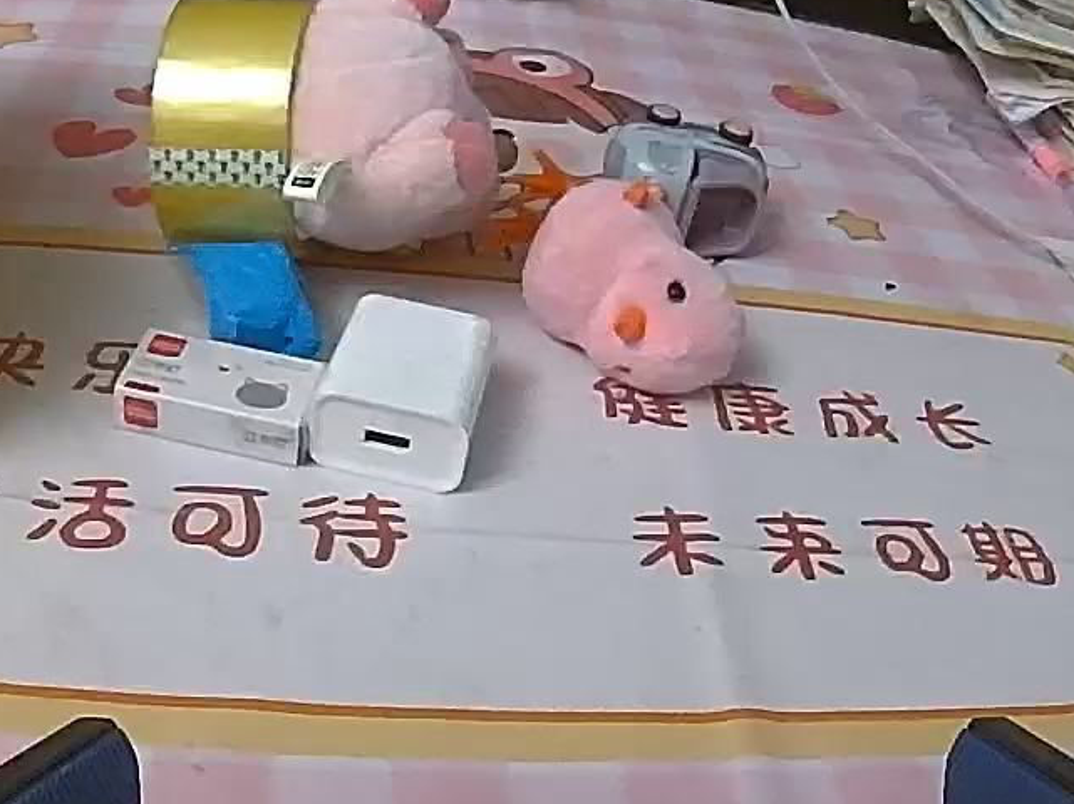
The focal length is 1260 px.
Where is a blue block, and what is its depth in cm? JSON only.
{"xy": [253, 300], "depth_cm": 36.0}
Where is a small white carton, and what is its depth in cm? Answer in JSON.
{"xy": [222, 399], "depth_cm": 33.6}
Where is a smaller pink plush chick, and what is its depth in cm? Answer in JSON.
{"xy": [629, 290], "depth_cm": 37.9}
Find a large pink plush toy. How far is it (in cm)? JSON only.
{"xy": [397, 123], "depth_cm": 35.6}
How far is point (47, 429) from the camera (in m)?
0.334
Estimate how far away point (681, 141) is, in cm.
46.5
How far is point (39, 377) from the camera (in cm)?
35.0
